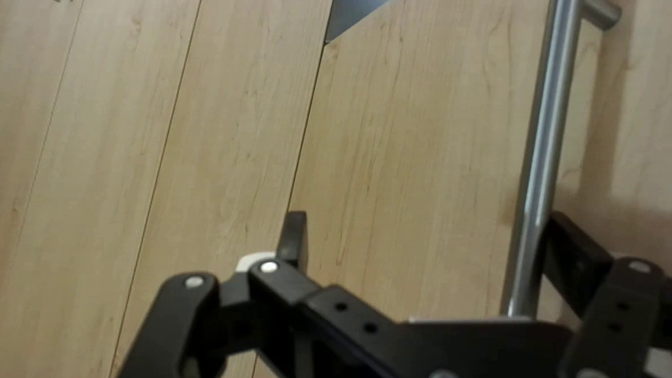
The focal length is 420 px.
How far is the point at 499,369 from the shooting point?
0.268ft

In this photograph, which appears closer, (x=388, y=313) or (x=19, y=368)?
(x=388, y=313)

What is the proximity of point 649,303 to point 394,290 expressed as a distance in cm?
29.4

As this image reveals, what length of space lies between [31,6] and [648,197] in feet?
4.204

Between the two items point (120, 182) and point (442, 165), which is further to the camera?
point (120, 182)

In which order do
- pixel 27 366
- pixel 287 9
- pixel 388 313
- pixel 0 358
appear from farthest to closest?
pixel 0 358, pixel 27 366, pixel 287 9, pixel 388 313

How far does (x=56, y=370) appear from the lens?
2.175 feet

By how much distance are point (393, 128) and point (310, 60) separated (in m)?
0.149

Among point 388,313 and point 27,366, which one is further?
point 27,366

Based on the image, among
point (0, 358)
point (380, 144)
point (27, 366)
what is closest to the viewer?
point (380, 144)

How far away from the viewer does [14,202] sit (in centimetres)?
86.5

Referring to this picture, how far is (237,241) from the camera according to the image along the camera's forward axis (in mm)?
499

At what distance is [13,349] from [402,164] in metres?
0.787

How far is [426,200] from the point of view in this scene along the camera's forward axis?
14.86 inches

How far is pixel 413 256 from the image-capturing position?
1.227 feet

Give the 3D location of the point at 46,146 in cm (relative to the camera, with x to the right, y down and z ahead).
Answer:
(-56.8, -8.4, 83.5)

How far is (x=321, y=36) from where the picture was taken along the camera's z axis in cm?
48.8

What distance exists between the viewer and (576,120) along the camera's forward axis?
0.323 m

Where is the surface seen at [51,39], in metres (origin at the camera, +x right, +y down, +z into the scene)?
(-0.616, -0.324, 0.921)

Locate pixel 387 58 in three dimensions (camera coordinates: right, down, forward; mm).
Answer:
(53, -135, 431)

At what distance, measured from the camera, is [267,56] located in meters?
0.531

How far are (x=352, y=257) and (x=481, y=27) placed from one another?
247mm
